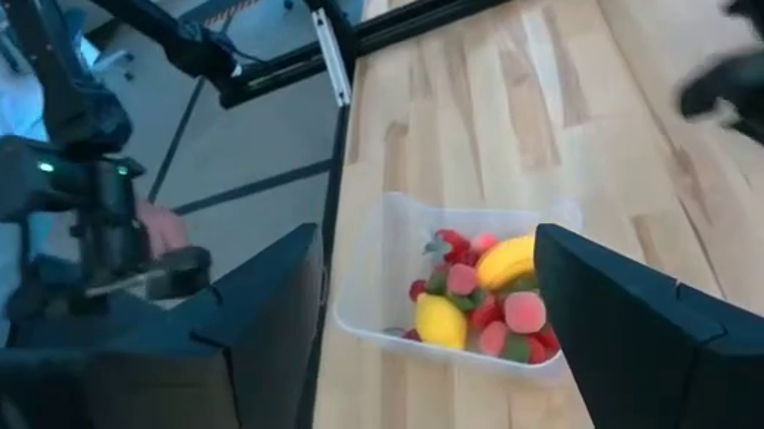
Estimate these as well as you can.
Query: For the pink berry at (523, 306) to come early in a sideways sweep across the picture, which side should the sweep start on, right or left?
A) right
B) left
Result: A)
Query: Annotating this image, I draw a line starting at the gripper and ending at the banana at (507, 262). Does it head right or left?
A) right
B) left
Result: A)
Query: Which side edge of the frame is the banana farthest from: left or right?
A) left
B) right
Result: A)
